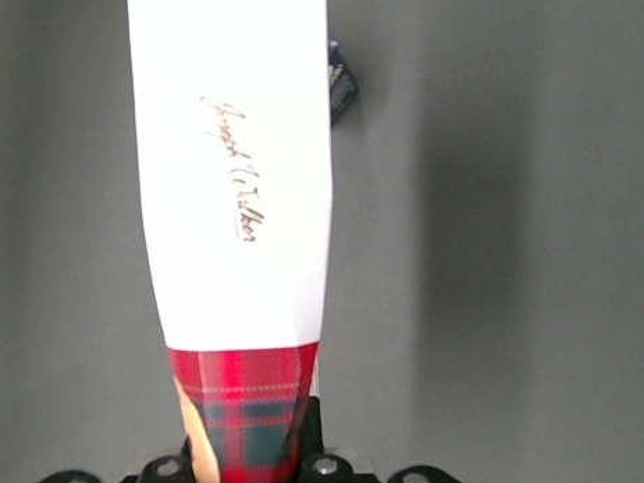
**How far away does pixel 384,222 sit from the point where this was shot? Round it. Tell me briefly.**
Close to 17 in.

**What is the Euclidean distance between the red cookie box at 234,181 and pixel 102,103? Round it. Tell me briefly.**
17 in or so.

**Please determine how far apart pixel 405,315 and pixel 123,400 are. Round it. Tell me briefly.**
Roughly 11 in.

